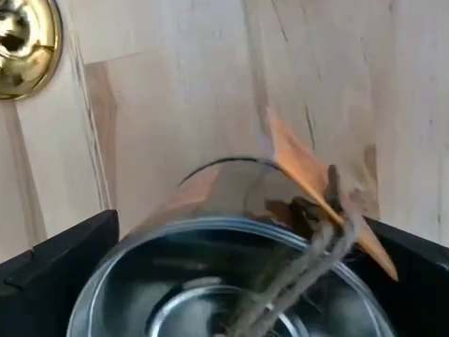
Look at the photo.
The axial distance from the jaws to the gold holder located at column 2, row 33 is 6.3 centimeters.
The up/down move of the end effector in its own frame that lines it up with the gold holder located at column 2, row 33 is 6.6 centimeters up.
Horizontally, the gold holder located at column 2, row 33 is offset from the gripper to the left.
